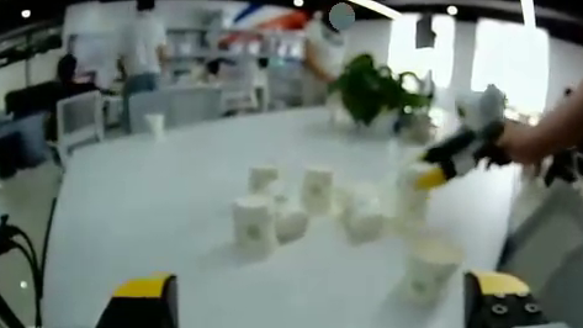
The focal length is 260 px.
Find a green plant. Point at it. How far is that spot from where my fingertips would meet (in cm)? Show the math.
Where the fingertips would meet: pixel (310, 266), depth ≈ 12.4 cm
Green plant: pixel (370, 90), depth ≈ 87.0 cm
Forward = object depth - fingertip depth = 87.0 - 12.4 = 74.6 cm
Right of the fingertips ≈ 19.3 cm
Down from the fingertips ≈ -30.7 cm
Total distance = √(forward² + right² + down²) = √(74.6² + 19.3² + (-30.7)²) = 82.9 cm
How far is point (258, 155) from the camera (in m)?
0.745
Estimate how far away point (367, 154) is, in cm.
80.2
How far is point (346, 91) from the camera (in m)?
0.958
